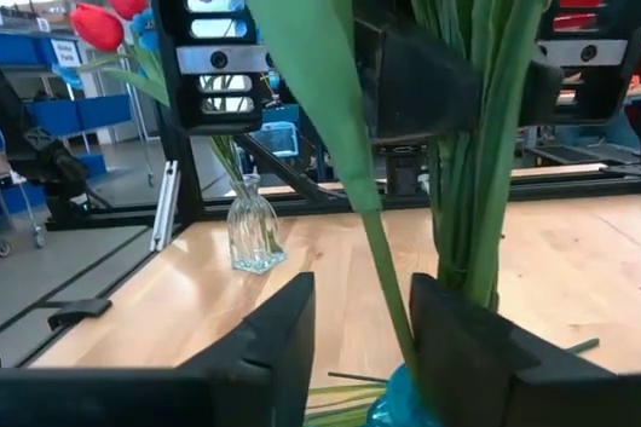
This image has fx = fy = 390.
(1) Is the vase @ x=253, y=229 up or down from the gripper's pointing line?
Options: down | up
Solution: down
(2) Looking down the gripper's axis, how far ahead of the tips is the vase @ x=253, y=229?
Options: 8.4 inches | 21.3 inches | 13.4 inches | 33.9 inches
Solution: 13.4 inches
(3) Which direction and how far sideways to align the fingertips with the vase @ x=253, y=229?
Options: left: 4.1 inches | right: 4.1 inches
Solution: left: 4.1 inches
